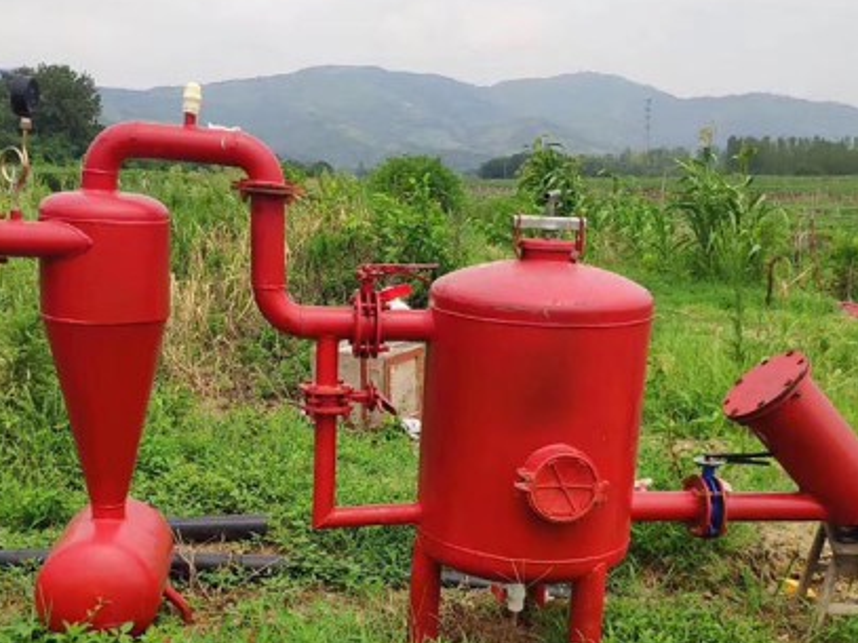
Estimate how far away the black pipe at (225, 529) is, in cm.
386.9
